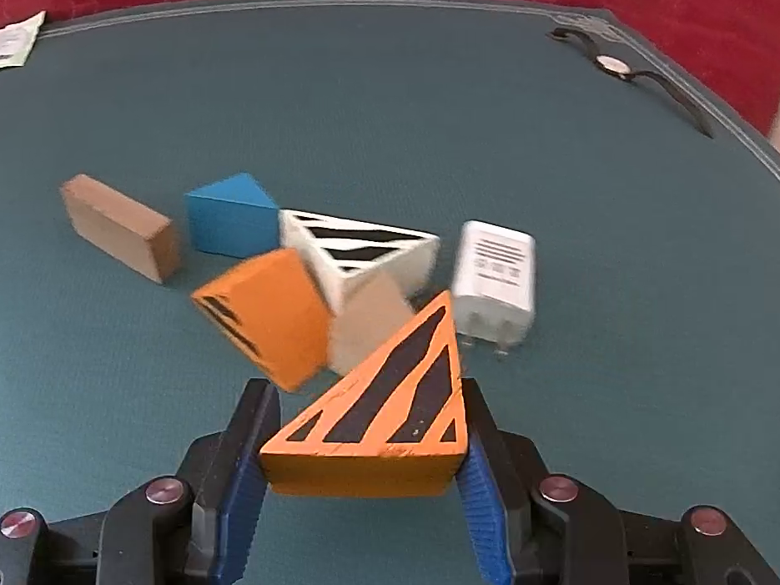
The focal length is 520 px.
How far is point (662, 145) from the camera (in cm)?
31.8
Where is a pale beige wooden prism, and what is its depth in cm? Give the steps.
Position in the image: (374, 310)
Endpoints: (329, 351), (399, 291)
Size in the image = √((399 − 329)² + (351 − 291)²) = 92 px
Actual size ≈ 3.2 cm
Depth = focal length × actual size / size in the image = 520 × 3.2 / 92 = 18.1 cm
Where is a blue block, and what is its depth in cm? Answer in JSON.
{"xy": [231, 216], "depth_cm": 19.7}
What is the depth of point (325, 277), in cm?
17.8
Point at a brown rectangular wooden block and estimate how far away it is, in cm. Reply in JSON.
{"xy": [115, 224], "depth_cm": 18.4}
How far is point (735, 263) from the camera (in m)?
0.236
